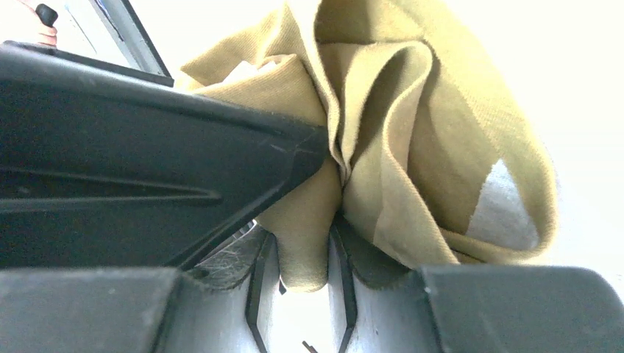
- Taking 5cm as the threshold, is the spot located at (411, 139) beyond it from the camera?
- Yes
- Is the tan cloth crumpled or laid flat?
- Crumpled
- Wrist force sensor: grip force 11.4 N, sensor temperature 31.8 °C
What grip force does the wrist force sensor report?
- The wrist force sensor reports a grip force of 11.4 N.
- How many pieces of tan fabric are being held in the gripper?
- One
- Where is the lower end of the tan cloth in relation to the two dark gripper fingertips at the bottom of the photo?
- The lower end of the tan cloth is between the two dark gripper fingertips.
